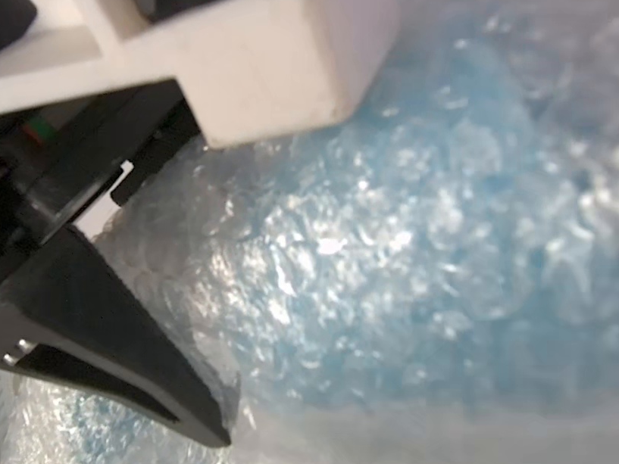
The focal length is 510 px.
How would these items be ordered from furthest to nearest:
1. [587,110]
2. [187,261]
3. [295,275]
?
[187,261] > [295,275] > [587,110]

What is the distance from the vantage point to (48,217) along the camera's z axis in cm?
10.7

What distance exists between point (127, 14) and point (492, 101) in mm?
53

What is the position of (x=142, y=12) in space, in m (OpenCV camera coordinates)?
(-0.025, -0.031, 0.074)

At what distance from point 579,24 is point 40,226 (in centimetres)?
10.6

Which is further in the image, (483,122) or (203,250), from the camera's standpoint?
(203,250)

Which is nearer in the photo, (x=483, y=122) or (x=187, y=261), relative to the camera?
(x=483, y=122)

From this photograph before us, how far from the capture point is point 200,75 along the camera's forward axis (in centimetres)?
7.5

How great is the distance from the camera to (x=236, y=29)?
0.226 feet

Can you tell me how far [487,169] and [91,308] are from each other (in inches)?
3.38

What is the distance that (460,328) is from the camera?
7.7 centimetres

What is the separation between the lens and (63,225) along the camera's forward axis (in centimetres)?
10.9

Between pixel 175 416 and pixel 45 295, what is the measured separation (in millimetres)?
54

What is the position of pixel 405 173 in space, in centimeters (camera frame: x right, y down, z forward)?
(1.4, -0.8, 7.8)

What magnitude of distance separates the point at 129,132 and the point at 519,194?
0.297 ft

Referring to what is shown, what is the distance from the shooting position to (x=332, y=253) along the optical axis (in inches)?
3.47

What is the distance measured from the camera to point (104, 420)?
157 mm

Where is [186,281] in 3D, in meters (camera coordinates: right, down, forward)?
(-0.029, 0.011, 0.116)

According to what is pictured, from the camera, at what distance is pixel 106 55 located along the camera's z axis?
0.08 m

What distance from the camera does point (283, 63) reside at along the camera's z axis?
7.0cm

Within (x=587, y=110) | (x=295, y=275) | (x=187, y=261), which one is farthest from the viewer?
(x=187, y=261)

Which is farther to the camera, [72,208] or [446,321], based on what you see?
[72,208]
